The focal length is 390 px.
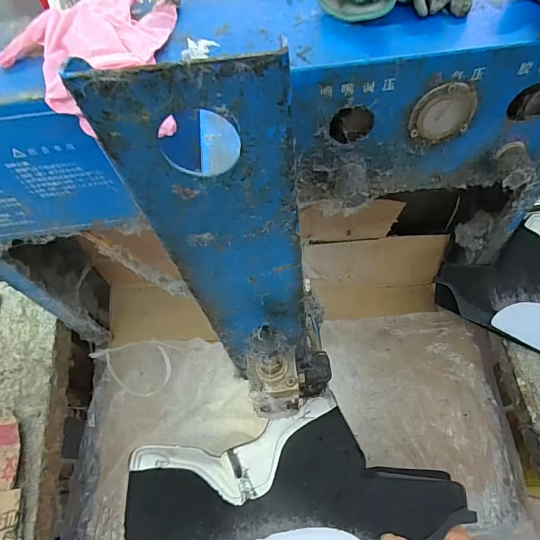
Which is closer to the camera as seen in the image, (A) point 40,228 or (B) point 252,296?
(B) point 252,296

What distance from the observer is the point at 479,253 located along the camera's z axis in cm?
57.2

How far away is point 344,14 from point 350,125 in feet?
0.266

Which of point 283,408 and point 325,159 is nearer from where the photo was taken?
point 283,408

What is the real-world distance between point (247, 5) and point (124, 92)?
31.6 centimetres

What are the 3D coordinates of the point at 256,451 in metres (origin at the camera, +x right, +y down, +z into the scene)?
(-0.014, 0.194, 0.398)

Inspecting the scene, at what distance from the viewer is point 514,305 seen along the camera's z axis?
55.9 cm

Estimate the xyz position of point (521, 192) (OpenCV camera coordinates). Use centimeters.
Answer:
(30.1, -9.0, 46.5)

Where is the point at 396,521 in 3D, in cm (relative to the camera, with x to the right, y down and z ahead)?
(11.6, 23.0, 32.2)

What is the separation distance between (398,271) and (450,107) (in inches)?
14.43

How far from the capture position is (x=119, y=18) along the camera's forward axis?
351 millimetres

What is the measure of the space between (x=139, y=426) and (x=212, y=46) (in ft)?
1.746

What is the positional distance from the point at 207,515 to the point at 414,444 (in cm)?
34.7

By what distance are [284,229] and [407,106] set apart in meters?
0.252

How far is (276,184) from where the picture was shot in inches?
5.89

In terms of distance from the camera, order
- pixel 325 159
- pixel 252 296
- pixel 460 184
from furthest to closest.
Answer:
pixel 460 184 > pixel 325 159 > pixel 252 296

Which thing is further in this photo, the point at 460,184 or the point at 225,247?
the point at 460,184

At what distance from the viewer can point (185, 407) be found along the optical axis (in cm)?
62.0

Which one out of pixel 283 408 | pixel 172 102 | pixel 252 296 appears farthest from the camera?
pixel 283 408

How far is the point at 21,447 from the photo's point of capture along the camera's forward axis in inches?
21.13

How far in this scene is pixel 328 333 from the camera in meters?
0.670

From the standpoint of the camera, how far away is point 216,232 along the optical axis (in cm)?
17.0

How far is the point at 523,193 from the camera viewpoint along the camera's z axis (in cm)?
46.4
